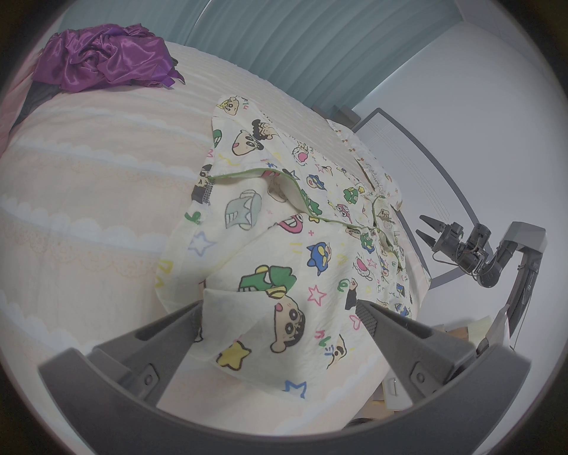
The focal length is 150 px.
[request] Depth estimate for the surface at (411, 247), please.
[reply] 74.0 centimetres.
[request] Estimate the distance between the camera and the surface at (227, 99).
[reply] 23.6 centimetres.
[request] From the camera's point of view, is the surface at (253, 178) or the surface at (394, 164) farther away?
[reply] The surface at (394, 164).
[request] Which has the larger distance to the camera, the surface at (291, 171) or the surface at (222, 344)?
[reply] The surface at (291, 171).
